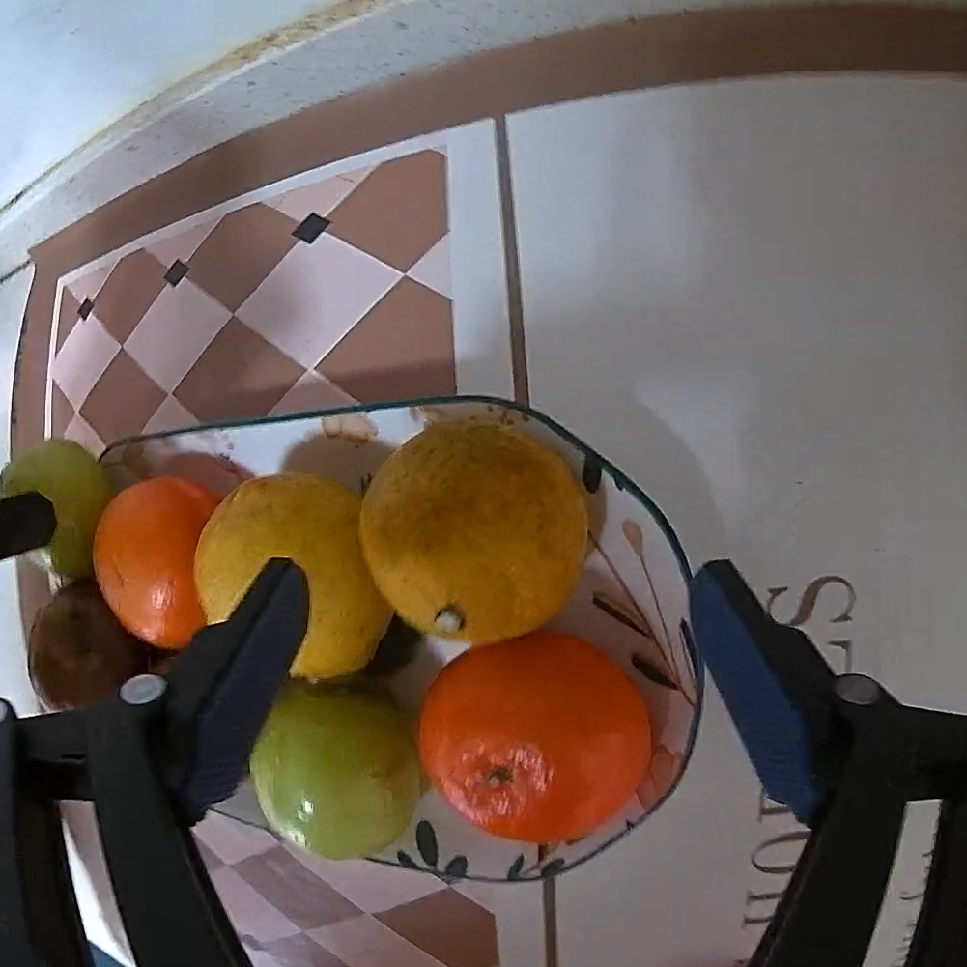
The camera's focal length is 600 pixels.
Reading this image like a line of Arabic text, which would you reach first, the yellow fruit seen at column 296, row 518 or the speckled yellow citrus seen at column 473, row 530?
the speckled yellow citrus
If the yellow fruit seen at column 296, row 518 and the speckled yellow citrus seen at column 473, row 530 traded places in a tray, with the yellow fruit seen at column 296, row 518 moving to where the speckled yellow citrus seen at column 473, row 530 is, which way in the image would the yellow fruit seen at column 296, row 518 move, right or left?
right
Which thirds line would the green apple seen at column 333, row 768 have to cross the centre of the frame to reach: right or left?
right
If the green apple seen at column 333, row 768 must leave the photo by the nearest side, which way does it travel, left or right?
left
